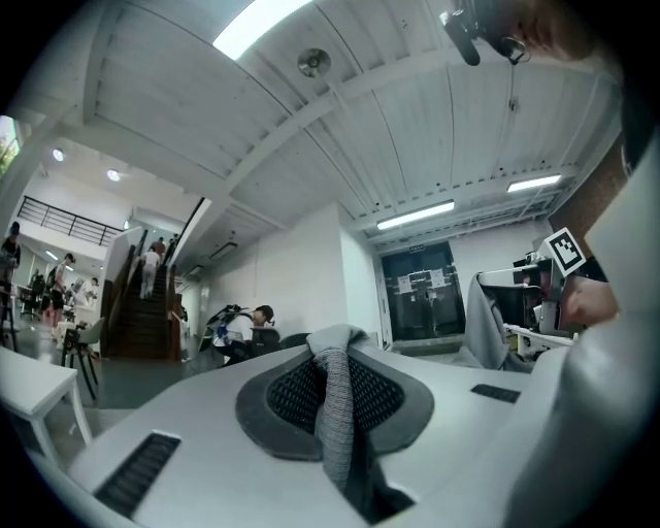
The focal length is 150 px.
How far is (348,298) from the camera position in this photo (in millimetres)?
1914

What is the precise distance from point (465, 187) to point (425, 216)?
3.409ft

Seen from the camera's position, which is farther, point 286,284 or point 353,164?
point 286,284

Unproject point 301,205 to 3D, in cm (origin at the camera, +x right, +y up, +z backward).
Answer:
(-43.6, 95.9, -242.0)

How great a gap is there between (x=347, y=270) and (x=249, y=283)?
2.22 m

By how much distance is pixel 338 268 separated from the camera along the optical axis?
6.693 feet

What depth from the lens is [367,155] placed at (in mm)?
1586

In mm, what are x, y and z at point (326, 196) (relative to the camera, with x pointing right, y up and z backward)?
(-33, 1042, -2261)

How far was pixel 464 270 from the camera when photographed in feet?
10.22

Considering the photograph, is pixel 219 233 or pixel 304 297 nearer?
pixel 304 297

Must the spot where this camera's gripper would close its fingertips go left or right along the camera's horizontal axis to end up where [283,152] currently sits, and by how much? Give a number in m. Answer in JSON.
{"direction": "left", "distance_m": 0.514}

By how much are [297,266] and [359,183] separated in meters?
1.56

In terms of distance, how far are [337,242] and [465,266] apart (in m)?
3.40

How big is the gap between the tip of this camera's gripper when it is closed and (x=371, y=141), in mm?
1971

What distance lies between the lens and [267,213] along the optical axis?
7.883ft

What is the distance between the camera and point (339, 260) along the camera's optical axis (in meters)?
2.06

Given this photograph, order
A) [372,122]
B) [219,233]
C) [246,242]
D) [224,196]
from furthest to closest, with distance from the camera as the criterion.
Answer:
[246,242] → [219,233] → [224,196] → [372,122]

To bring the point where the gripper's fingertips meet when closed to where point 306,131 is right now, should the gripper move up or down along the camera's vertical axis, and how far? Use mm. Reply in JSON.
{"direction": "up", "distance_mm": 1394}

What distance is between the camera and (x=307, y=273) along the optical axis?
7.525 feet

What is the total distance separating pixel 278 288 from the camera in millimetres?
2564

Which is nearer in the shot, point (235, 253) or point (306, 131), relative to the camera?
point (306, 131)

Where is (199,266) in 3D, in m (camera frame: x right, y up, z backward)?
(-3.663, -0.051, -3.701)

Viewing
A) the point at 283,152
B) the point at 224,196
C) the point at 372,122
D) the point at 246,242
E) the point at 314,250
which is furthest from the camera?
the point at 246,242

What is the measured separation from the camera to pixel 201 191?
1.49 metres

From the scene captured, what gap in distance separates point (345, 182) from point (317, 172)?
0.43m

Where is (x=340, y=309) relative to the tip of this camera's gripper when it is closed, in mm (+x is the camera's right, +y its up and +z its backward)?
(144, -507, -1778)

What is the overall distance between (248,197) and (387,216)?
2.31 metres
